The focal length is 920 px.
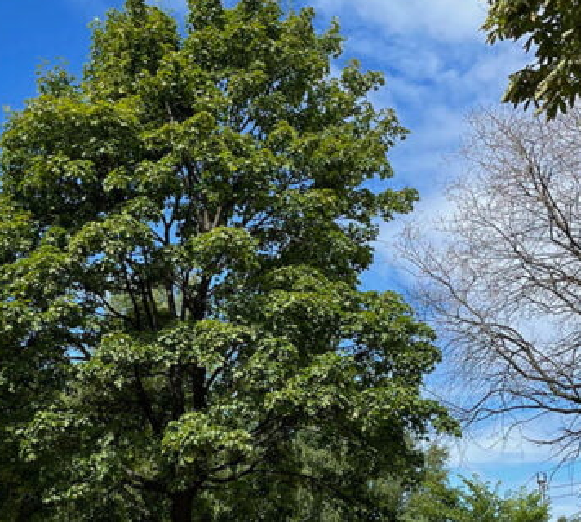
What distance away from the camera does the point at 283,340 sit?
59.7 ft

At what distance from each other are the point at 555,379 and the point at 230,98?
11.4m

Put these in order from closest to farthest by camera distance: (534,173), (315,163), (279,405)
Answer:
(534,173) → (279,405) → (315,163)

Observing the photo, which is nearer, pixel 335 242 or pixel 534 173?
pixel 534 173

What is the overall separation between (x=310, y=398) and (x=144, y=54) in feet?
32.6

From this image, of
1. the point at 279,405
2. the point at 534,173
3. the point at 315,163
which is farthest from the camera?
the point at 315,163

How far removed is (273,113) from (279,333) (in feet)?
18.8

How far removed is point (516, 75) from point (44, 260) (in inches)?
453

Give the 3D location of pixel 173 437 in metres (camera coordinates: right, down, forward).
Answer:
(-2.23, 3.39, 17.36)

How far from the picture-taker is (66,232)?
65.4ft

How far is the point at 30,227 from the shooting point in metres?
20.2

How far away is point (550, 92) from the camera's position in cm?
919

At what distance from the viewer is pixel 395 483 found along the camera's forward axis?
3740cm

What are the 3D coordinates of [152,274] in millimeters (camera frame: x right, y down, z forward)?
(-3062, 304, 20341)

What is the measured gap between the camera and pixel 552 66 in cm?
940

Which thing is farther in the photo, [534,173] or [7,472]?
[7,472]

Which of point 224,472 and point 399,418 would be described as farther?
point 224,472

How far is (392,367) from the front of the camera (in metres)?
20.1

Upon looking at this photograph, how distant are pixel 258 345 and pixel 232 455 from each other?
3.54 meters

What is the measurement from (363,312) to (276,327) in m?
1.89

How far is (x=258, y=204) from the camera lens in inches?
822

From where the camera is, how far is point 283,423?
2066 cm

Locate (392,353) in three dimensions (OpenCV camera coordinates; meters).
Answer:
(2.15, 1.98, 19.94)
